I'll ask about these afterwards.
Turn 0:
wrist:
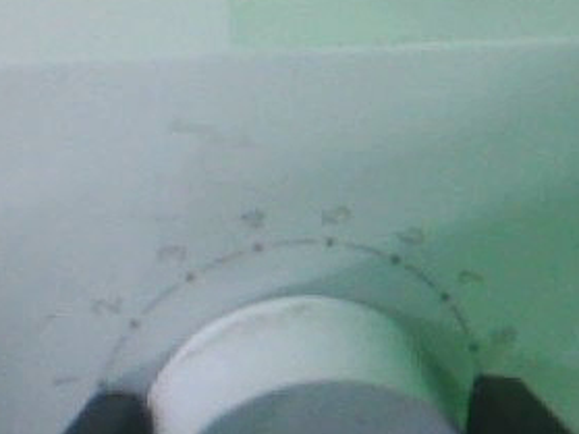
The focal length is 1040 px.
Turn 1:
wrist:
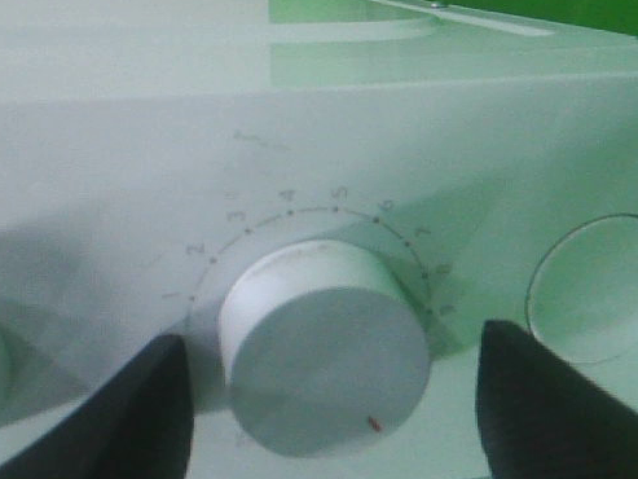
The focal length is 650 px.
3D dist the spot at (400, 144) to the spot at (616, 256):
2 inches
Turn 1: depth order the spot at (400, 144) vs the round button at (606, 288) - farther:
the round button at (606, 288)
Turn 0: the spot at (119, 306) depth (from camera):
4 inches
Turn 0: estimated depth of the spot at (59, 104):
4 inches
